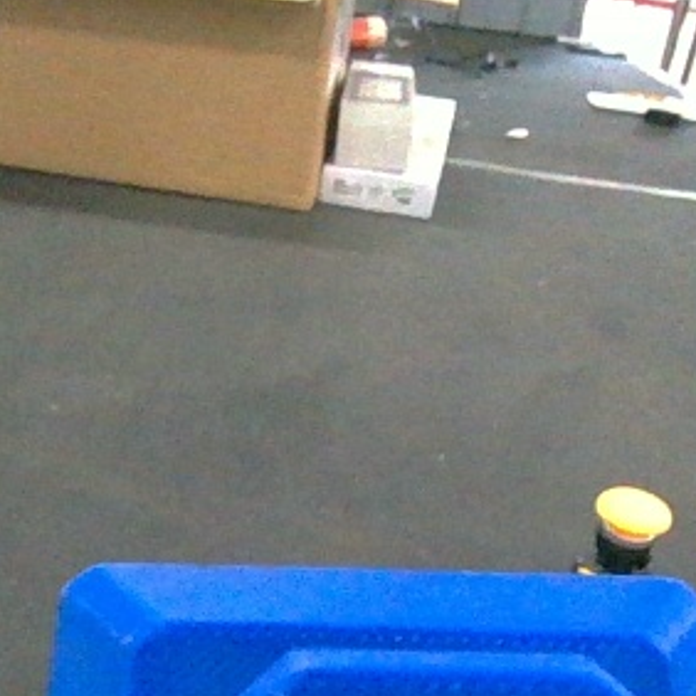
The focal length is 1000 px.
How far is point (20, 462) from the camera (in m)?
0.67
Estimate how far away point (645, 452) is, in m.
0.76
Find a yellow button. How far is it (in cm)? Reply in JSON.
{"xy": [633, 512], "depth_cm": 52.6}
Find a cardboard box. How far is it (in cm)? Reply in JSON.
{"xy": [378, 191], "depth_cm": 120.9}
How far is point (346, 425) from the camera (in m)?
0.75
